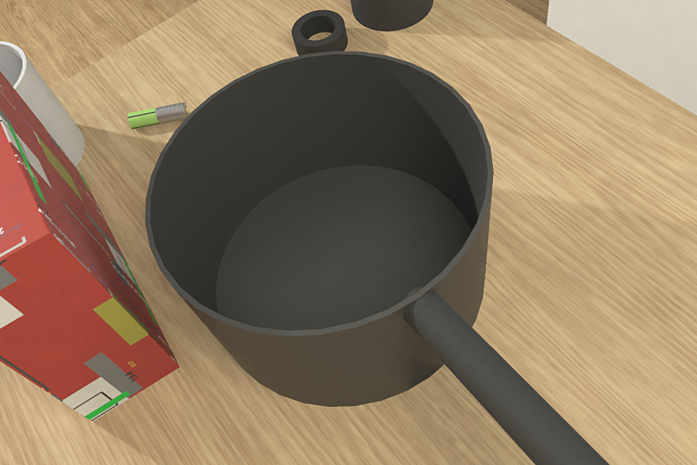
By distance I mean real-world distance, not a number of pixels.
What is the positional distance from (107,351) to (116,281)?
1.68 inches

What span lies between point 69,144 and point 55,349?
0.800 feet

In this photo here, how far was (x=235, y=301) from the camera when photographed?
0.48 metres

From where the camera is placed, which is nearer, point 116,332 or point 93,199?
point 116,332

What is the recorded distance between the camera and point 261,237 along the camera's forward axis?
0.50 metres

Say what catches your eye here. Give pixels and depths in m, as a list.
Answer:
- pot (343, 237): 0.491 m
- battery (157, 115): 0.579 m

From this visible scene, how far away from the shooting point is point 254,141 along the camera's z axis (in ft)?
1.57

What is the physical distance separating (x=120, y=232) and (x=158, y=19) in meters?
1.37

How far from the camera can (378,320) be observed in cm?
33.0

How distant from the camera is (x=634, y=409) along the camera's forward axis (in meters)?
0.40

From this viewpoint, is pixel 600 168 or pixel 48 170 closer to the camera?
pixel 48 170

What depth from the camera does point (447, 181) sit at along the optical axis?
480mm

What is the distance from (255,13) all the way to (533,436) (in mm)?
508

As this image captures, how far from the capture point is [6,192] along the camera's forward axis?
33.6cm

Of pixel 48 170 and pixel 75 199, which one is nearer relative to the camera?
pixel 48 170

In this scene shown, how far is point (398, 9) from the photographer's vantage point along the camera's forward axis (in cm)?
58.9

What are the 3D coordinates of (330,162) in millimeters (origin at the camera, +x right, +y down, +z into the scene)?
(-14, -54, 523)

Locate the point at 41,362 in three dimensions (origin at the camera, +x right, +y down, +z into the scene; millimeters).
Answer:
(-172, 73, 379)
